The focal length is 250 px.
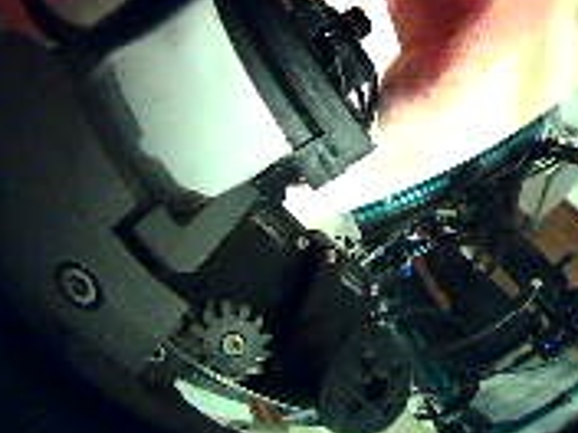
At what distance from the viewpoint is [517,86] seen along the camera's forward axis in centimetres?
14.9

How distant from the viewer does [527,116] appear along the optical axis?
18.2cm

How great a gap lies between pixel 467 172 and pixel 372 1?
0.294 metres

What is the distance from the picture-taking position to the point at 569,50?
122 mm

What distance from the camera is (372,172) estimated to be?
200mm

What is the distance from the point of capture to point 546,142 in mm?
282

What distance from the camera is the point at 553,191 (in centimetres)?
83.9

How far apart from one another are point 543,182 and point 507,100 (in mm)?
1016

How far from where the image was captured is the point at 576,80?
15.6 cm

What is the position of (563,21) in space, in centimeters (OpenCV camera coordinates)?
(25.6, -12.5, 9.5)

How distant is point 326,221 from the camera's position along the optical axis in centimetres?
29.5

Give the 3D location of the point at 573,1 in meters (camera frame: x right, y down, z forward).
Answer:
(0.269, -0.139, 0.077)

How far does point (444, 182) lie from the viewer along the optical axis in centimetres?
30.9

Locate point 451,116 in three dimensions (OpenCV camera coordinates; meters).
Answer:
(0.125, -0.063, 0.164)

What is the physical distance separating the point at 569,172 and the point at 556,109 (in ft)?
3.185
